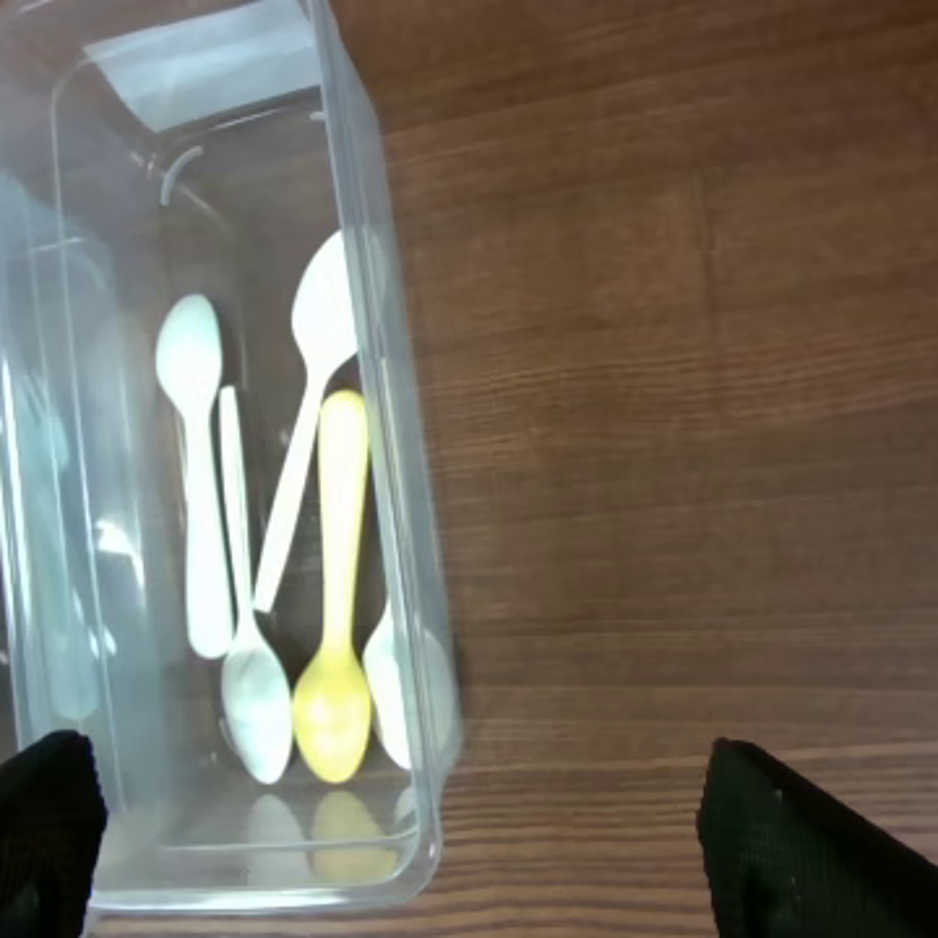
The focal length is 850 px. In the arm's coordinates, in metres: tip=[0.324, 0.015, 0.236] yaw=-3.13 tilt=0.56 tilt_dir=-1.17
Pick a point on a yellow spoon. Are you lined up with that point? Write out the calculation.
Yellow spoon: pixel (334, 699)
Spot straight below the gripper: (545, 604)
Offset right in the image ≈ -0.083 m
Offset up in the image ≈ -0.039 m
Image right, in the arm's axes = (cos(yaw), sin(yaw)) = (cos(-3.13), sin(-3.13)) = (-1.000, -0.012)
Image up, in the arm's axes = (-sin(yaw), cos(yaw)) = (0.012, -1.000)
Move = offset right × image right + offset up × image up = -0.083 × (-1.000, -0.012) + (-0.039) × (0.012, -1.000) = (0.083, 0.040) m
Goal = tip + move = (0.324, 0.015) + (0.083, 0.040) = (0.407, 0.055) m
Distance to move = √(0.083² + 0.040²) = 0.092 m
Lined up (within 0.02 m)? 0.092 ≥ 0.02, so no
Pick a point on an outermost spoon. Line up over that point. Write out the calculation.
Outermost spoon: pixel (254, 673)
Spot straight below the gripper: (545, 604)
Offset right in the image ≈ -0.120 m
Offset up in the image ≈ -0.031 m
Image right, in the arm's axes = (cos(yaw), sin(yaw)) = (cos(-3.13), sin(-3.13)) = (-1.000, -0.012)
Image up, in the arm's axes = (-sin(yaw), cos(yaw)) = (0.012, -1.000)
Move = offset right × image right + offset up × image up = -0.120 × (-1.000, -0.012) + (-0.031) × (0.012, -1.000) = (0.120, 0.032) m
Goal = tip + move = (0.324, 0.015) + (0.120, 0.032) = (0.444, 0.047) m
Distance to move = √(0.120² + 0.032²) = 0.124 m
Lined up already (within 0.02 m)? 0.124 ≥ 0.02, so no
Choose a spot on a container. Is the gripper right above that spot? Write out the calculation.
Container: pixel (165, 173)
Spot straight below the gripper: (545, 604)
Offset right in the image ≈ -0.174 m
Offset up in the image ≈ 0.195 m
Image right, in the arm's axes = (cos(yaw), sin(yaw)) = (cos(-3.13), sin(-3.13)) = (-1.000, -0.012)
Image up, in the arm's axes = (-sin(yaw), cos(yaw)) = (0.012, -1.000)
Move = offset right × image right + offset up × image up = -0.174 × (-1.000, -0.012) + 0.195 × (0.012, -1.000) = (0.176, -0.193) m
Goal = tip + move = (0.324, 0.015) + (0.176, -0.193) = (0.500, -0.178) m
Distance to move = √(0.176² + (-0.193)²) = 0.261 m
Lined up (within 0.02 m)? 0.261 ≥ 0.02, so no
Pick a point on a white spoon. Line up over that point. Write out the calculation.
White spoon: pixel (188, 340)
Spot straight below the gripper: (545, 604)
Offset right in the image ≈ -0.155 m
Offset up in the image ≈ 0.114 m
Image right, in the arm's axes = (cos(yaw), sin(yaw)) = (cos(-3.13), sin(-3.13)) = (-1.000, -0.012)
Image up, in the arm's axes = (-sin(yaw), cos(yaw)) = (0.012, -1.000)
Move = offset right × image right + offset up × image up = -0.155 × (-1.000, -0.012) + 0.114 × (0.012, -1.000) = (0.156, -0.112) m
Goal = tip + move = (0.324, 0.015) + (0.156, -0.112) = (0.480, -0.097) m
Distance to move = √(0.156² + (-0.112)²) = 0.192 m
Lined up already (within 0.02 m)? 0.192 ≥ 0.02, so no
